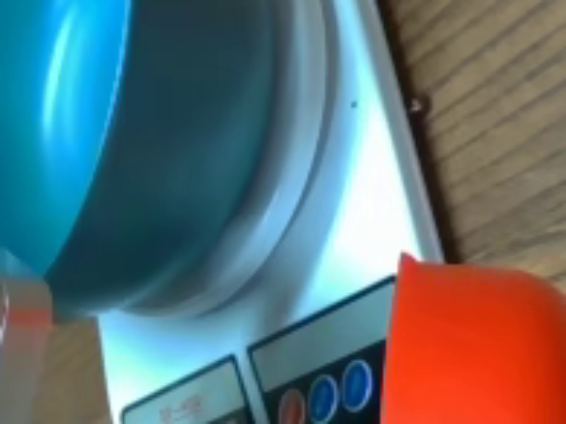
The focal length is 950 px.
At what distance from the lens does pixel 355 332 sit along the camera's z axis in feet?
0.88

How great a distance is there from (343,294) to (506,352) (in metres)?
0.15

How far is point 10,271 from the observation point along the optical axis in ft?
0.58

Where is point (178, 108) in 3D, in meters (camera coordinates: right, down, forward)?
(-0.024, -0.025, 0.235)

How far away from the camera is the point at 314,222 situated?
0.923ft

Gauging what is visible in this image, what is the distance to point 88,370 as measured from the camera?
408 mm

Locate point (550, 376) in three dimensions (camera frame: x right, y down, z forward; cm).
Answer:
(3.6, 2.2, 12.3)

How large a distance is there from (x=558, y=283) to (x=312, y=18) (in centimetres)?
10.4

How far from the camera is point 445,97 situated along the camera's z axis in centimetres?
28.2

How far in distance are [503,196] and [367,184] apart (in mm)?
39

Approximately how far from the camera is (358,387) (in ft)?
0.88

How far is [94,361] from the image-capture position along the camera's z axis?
40.5 centimetres

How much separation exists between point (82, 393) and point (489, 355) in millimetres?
310

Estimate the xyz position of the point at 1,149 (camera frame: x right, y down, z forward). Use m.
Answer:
(-0.100, -0.022, 0.356)

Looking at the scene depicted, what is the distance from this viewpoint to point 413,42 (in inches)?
11.56

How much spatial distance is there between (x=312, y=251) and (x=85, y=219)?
0.253 ft

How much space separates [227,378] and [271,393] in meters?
0.02

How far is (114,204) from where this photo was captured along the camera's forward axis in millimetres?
232
